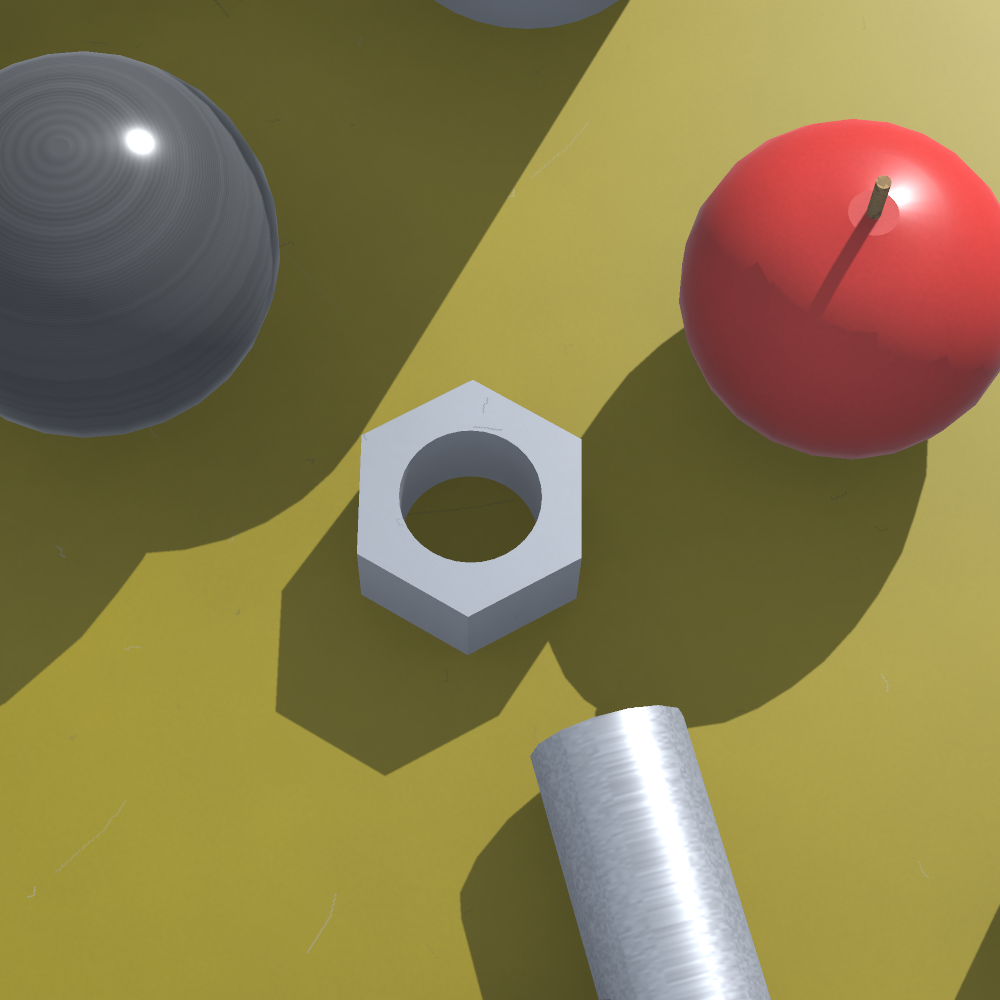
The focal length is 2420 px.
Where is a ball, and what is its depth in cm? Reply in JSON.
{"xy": [123, 245], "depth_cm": 38.9}
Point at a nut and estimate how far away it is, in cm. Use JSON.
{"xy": [466, 449], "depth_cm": 43.0}
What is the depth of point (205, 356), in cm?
40.6
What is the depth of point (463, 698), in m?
0.425
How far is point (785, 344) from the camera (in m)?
0.403
